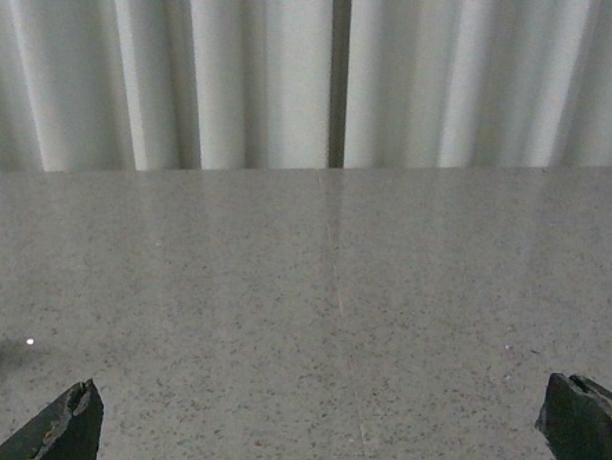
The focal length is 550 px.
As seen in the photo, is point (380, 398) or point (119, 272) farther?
point (119, 272)

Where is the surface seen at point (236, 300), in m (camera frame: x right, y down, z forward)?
(-0.053, 0.055, 0.419)

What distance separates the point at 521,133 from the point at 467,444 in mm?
520

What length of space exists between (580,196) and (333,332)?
1.244 feet

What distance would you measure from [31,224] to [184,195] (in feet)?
0.529

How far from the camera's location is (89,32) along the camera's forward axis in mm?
650

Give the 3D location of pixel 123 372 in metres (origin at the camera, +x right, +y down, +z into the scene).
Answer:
(-0.117, 0.092, 0.340)

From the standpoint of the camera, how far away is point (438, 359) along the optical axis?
1.193 ft

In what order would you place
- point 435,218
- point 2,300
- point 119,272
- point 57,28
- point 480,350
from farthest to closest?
point 57,28 > point 435,218 > point 119,272 > point 2,300 > point 480,350

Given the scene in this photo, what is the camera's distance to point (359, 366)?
0.355m

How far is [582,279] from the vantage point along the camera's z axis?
0.463m

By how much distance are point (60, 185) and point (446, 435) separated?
51.4cm

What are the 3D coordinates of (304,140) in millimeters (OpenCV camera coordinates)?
(-3, -111, 697)

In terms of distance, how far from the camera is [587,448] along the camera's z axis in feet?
0.294

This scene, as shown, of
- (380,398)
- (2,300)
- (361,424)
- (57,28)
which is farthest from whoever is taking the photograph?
(57,28)

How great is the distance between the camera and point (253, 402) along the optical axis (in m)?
0.321

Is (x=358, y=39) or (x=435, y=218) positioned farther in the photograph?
(x=358, y=39)

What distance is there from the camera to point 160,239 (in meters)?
0.510

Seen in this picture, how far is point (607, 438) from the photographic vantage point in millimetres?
85

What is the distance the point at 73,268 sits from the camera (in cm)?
45.5

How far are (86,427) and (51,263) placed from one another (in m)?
0.419

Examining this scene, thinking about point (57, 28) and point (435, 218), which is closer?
point (435, 218)

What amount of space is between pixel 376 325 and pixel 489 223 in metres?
0.218
